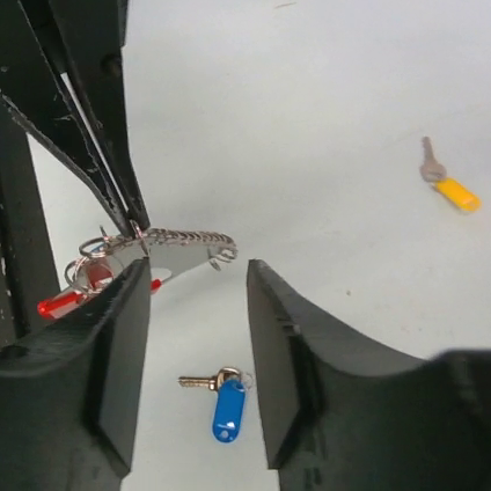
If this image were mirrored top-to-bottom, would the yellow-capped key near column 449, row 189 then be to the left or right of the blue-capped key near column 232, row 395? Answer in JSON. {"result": "right"}
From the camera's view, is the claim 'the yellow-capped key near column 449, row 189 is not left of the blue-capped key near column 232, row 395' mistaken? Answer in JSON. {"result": "no"}
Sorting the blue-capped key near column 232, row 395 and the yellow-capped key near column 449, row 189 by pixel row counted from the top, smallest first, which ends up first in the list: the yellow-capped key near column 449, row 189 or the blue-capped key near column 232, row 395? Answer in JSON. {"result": "the yellow-capped key"}
